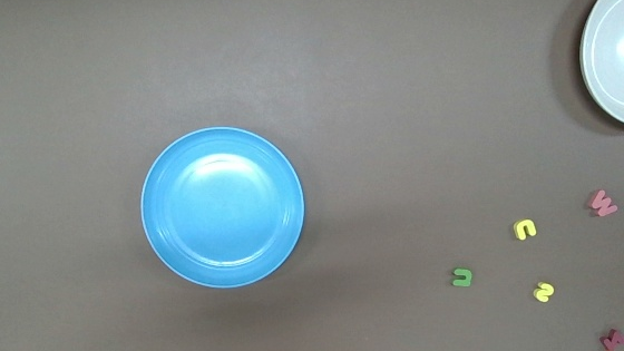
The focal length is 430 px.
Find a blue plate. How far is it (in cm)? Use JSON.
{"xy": [221, 197], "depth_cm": 54.3}
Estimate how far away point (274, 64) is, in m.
0.523
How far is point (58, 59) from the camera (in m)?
0.516
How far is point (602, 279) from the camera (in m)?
0.577
